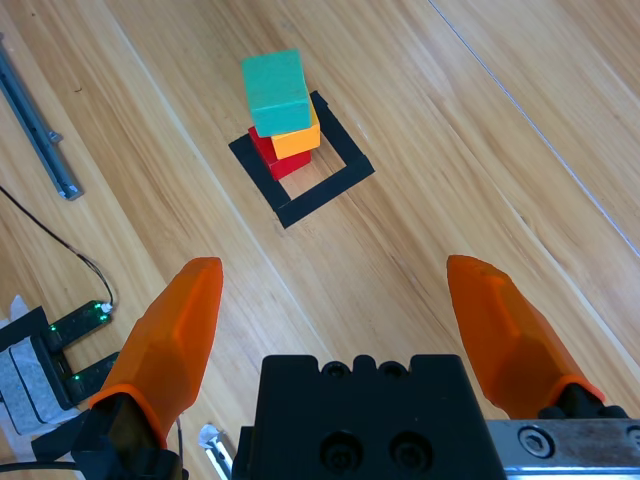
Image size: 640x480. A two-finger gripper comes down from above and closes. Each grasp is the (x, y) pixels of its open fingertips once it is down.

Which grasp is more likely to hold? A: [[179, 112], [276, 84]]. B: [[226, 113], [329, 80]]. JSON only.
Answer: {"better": "B", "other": "finger_hits_object"}

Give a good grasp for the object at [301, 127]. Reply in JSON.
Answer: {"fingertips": [[238, 118], [320, 93]]}

